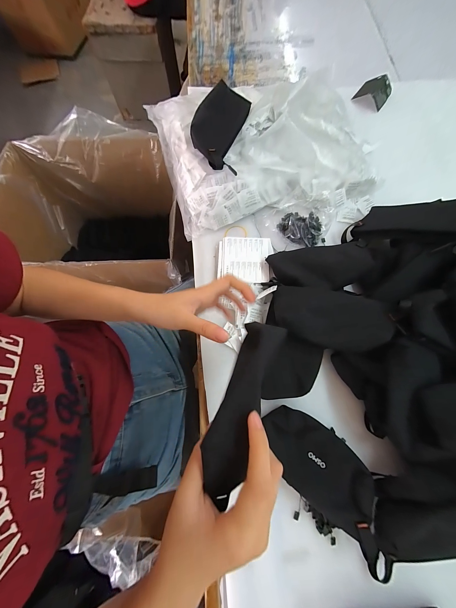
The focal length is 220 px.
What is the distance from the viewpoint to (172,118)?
0.51 meters

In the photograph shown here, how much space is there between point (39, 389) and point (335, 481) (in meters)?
0.39

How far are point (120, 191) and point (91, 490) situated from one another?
1.00 m

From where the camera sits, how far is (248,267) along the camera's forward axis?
1.472 ft

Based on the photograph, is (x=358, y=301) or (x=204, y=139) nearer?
(x=358, y=301)

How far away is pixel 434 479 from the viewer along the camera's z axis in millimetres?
296

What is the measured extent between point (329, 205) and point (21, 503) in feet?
2.01

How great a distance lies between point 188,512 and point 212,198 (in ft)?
1.56

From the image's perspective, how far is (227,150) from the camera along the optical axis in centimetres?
45.6

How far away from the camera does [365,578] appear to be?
12.30 inches

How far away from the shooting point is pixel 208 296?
0.27m

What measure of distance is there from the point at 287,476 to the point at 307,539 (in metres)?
0.09

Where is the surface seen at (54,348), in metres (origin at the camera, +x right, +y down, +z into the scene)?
(-0.189, 0.048, 0.240)

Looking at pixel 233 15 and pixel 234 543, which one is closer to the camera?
pixel 234 543

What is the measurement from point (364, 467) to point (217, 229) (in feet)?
1.58

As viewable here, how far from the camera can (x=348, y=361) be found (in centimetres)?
37.0

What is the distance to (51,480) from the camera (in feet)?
0.64

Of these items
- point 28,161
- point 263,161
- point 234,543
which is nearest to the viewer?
point 234,543

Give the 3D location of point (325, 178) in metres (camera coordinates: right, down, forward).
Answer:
(0.214, -0.275, 0.485)

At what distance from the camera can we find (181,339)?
0.48 meters

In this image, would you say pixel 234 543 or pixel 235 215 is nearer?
pixel 234 543

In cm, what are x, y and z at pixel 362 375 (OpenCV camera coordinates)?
(22.0, 11.7, 36.1)

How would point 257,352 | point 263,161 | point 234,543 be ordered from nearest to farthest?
point 234,543
point 257,352
point 263,161
